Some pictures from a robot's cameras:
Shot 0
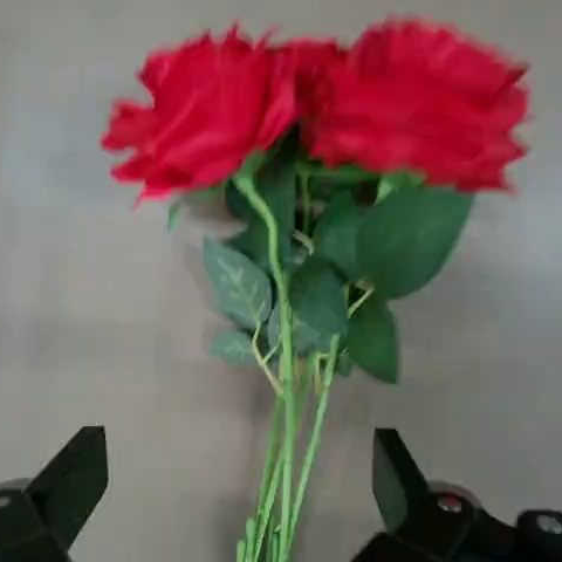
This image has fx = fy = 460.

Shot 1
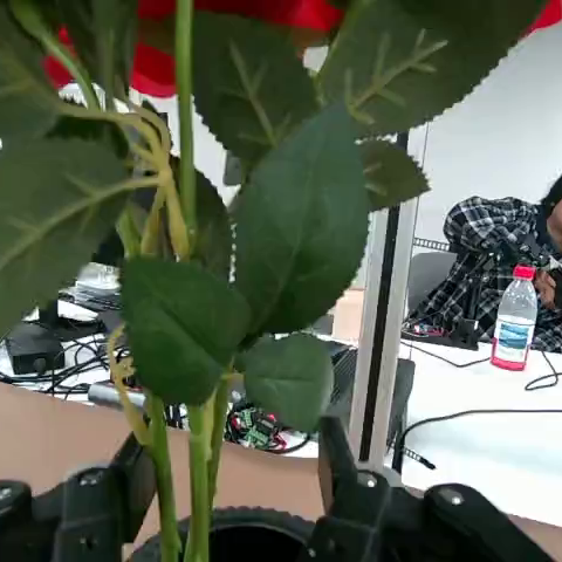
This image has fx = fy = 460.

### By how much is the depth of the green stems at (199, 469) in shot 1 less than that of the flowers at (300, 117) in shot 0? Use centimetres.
7

